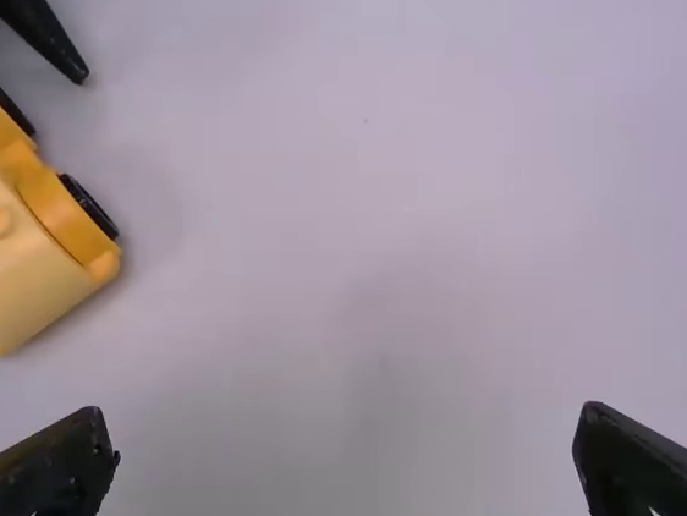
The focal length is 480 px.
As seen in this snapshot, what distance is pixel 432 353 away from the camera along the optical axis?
189mm

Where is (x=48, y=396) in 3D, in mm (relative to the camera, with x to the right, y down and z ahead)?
(-100, 47, 161)

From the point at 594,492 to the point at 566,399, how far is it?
11.8 centimetres

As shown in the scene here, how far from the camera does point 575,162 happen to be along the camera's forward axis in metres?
0.22

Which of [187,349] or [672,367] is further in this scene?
[672,367]

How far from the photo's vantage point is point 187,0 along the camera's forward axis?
0.20 metres

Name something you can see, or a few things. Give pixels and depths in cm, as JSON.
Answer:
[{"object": "car", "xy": [9, 245], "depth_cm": 13.2}]

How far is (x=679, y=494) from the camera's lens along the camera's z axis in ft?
0.22

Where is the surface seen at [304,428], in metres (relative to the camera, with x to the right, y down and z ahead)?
(-0.014, 0.062, 0.175)

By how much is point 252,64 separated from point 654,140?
192 millimetres

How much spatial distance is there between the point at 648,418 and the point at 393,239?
132mm

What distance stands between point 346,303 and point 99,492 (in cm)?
11.0

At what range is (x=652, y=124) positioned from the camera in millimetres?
232

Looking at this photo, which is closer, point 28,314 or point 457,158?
point 28,314

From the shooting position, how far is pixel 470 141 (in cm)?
21.1

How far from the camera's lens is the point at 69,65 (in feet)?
0.56

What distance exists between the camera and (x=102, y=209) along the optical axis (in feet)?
0.56

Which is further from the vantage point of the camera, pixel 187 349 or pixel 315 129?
pixel 315 129
